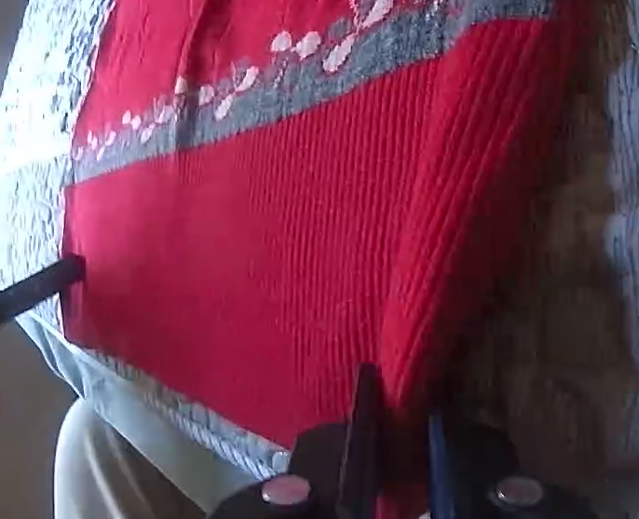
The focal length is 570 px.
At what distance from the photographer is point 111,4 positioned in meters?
0.44

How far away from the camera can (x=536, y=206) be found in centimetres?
11.4

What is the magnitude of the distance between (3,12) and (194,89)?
147.7 centimetres

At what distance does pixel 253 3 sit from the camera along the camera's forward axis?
0.740 feet

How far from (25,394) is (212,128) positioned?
150.2cm

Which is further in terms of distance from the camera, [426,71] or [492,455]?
[426,71]

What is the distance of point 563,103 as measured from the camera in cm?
10.8

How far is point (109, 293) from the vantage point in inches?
12.66

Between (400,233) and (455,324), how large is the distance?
3.5 centimetres

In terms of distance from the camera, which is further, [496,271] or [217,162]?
[217,162]

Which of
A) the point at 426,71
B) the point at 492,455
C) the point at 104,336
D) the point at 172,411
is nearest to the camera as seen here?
the point at 492,455

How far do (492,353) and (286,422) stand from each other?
0.09 metres

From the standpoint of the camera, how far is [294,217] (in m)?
0.18

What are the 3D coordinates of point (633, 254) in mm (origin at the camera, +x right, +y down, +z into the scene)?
(59, -1, 96)

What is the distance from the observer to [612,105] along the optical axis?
10.0 centimetres

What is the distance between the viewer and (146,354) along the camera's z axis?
28.1 cm

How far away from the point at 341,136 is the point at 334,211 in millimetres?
22

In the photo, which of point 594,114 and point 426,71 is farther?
point 426,71

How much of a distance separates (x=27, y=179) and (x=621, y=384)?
1.978ft

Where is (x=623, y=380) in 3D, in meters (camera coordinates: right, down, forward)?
(0.057, 0.024, 0.097)

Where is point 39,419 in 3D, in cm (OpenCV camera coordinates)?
(-81.0, 45.2, 145.5)

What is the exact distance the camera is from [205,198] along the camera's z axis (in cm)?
23.1

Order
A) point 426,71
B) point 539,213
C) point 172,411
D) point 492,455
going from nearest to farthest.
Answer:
point 492,455, point 539,213, point 426,71, point 172,411
